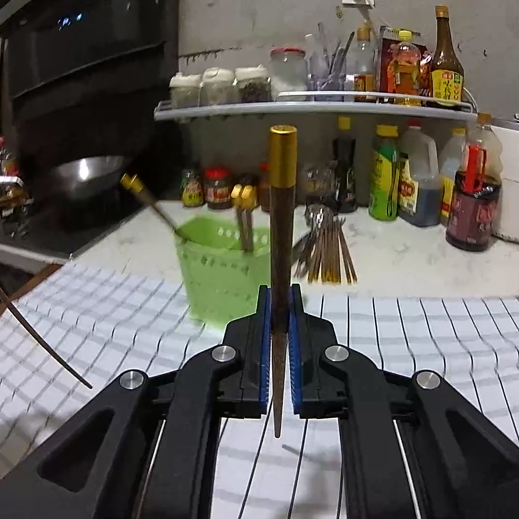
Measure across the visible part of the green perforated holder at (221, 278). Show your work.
True span: about 15.2 cm
Edge pixels: (221, 219), (221, 326)
Span in the image = 326 - 219 = 107 px
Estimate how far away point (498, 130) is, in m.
0.507
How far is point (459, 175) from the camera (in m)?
0.554
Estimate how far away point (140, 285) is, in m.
0.478
